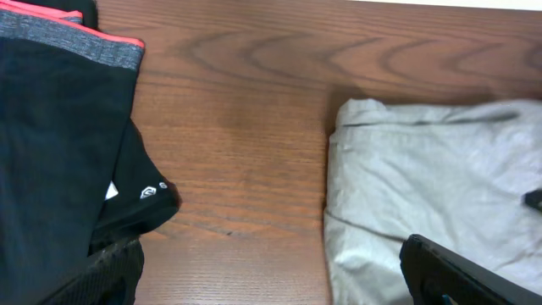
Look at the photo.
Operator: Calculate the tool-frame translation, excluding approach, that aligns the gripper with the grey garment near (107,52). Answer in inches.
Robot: Move 8.6 inches to the left and 1.3 inches up.
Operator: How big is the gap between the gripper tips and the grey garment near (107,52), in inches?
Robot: The grey garment near (107,52) is 15.0 inches away.
